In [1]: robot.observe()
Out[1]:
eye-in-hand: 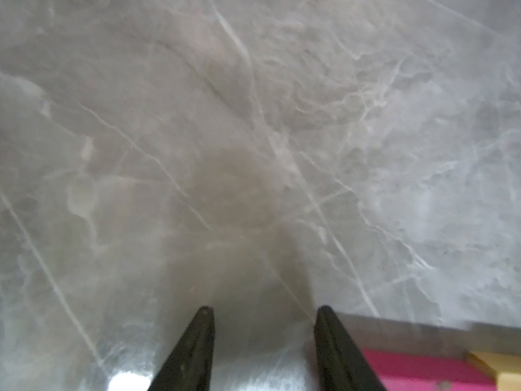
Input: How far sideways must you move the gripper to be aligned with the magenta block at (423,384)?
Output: Approximately 0.055 m to the right.
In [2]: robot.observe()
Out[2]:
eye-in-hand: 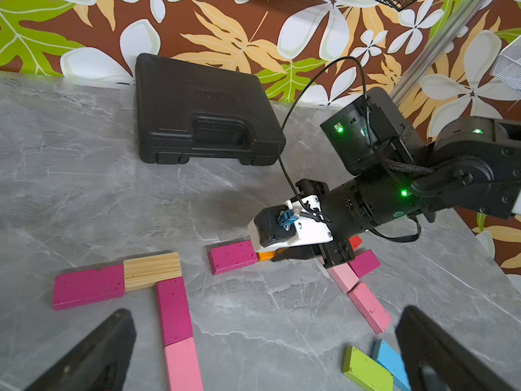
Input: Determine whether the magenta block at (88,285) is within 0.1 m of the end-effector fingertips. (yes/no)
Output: No
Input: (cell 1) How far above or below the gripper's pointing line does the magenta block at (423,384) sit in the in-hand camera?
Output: 0.015 m down in the tool frame.
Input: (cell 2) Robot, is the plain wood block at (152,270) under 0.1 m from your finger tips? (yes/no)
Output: No
